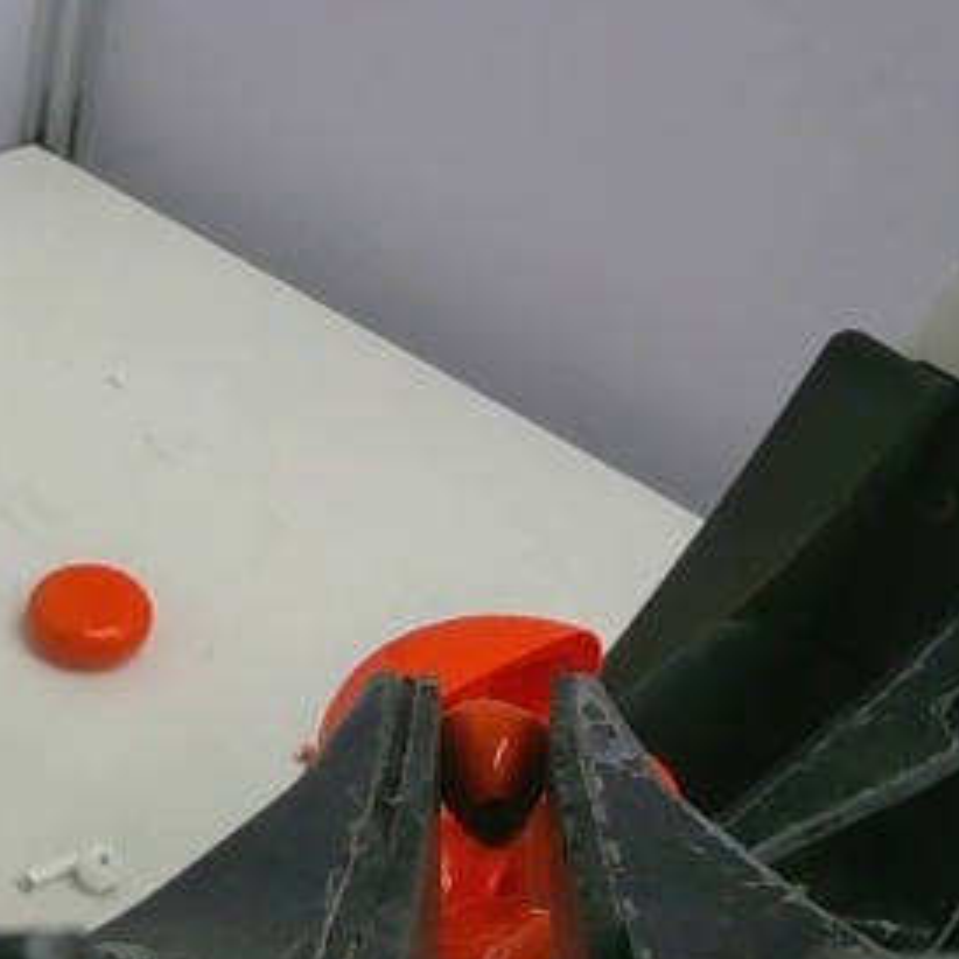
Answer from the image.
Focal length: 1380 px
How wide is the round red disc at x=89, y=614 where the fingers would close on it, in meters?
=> 0.050
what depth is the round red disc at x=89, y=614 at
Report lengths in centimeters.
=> 54.5
